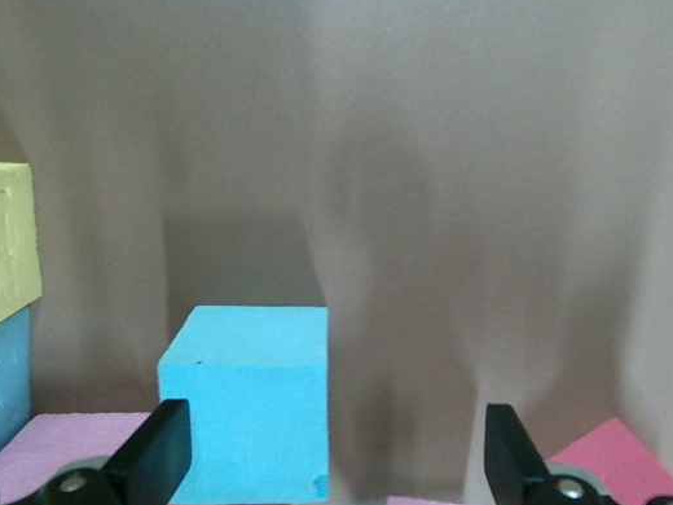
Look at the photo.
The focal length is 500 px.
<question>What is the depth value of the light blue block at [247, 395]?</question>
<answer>0.175 meters.</answer>
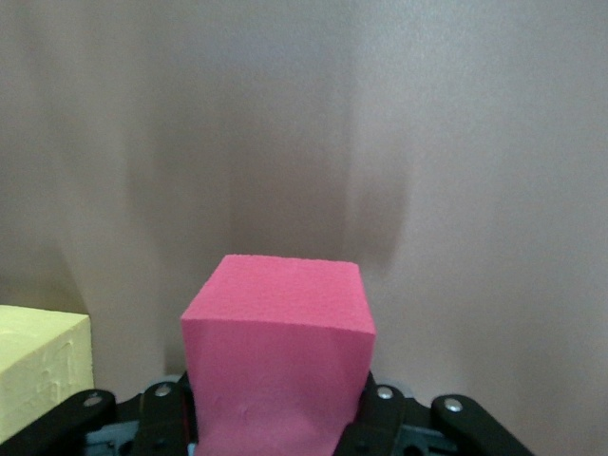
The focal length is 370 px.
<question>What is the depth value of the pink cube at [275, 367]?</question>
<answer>0.112 meters.</answer>
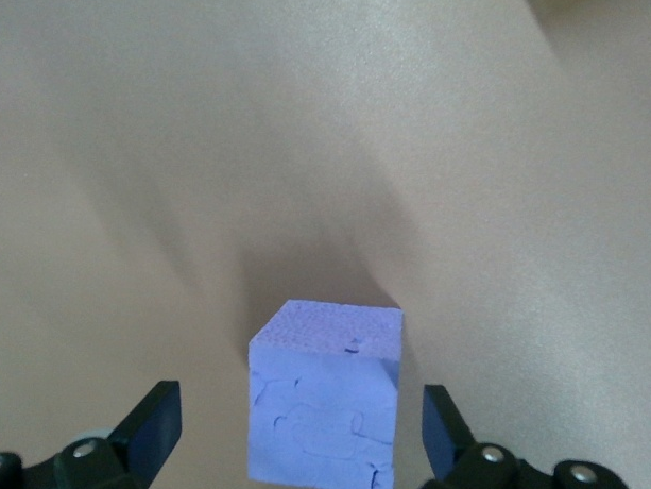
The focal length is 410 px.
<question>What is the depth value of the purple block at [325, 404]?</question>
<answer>0.158 meters.</answer>
